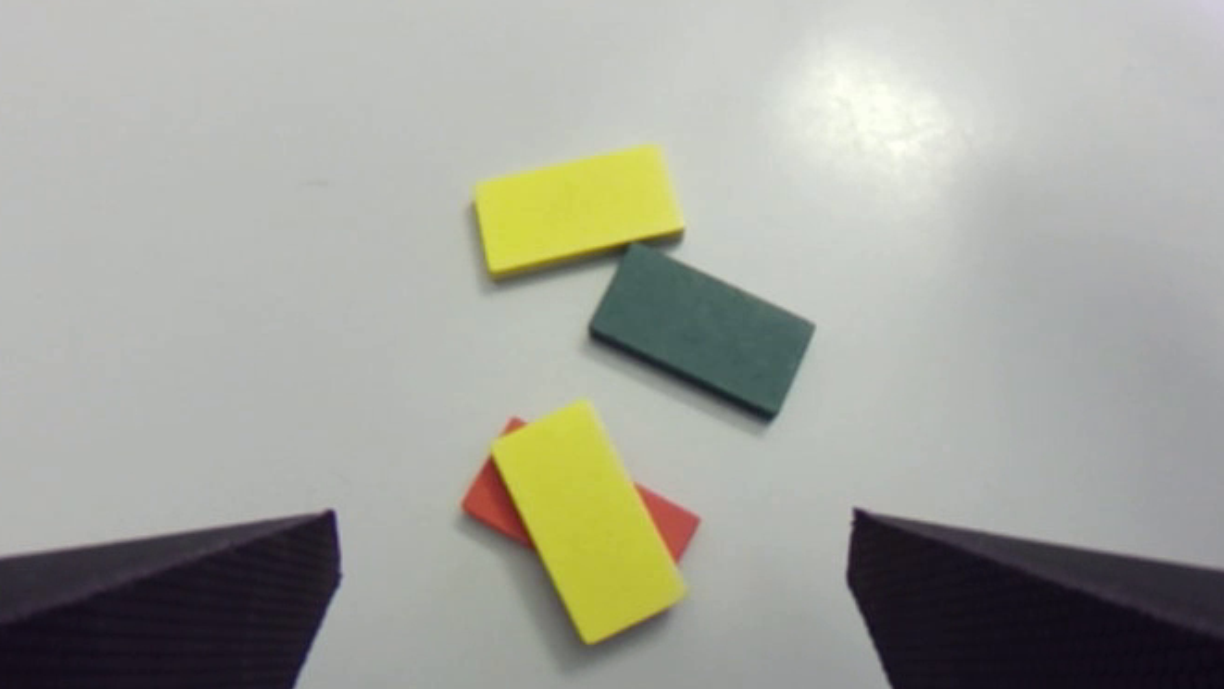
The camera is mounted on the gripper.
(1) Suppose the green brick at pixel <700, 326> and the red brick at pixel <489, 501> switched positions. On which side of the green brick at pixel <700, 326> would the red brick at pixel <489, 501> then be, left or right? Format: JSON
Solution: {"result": "right"}
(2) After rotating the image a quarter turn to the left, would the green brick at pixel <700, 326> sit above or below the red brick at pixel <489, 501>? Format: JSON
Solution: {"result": "above"}
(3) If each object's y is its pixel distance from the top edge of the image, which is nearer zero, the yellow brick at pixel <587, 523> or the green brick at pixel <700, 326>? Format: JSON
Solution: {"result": "the green brick"}
